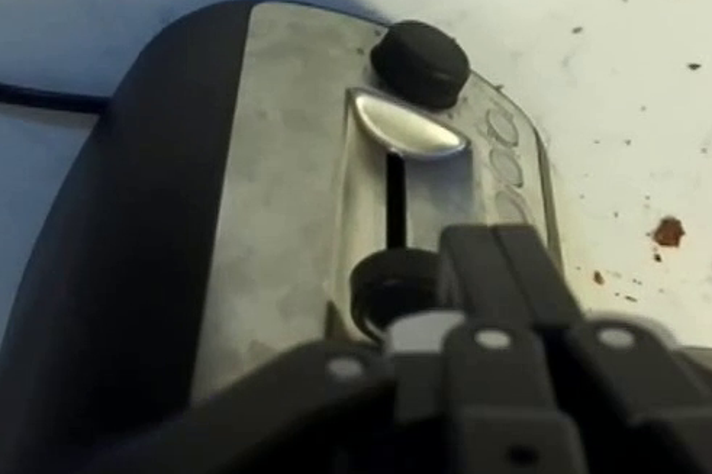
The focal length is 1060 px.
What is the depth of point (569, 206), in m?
0.391
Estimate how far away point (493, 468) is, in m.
0.095
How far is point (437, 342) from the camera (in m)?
0.136
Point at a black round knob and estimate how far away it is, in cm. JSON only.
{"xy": [421, 61], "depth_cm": 30.2}
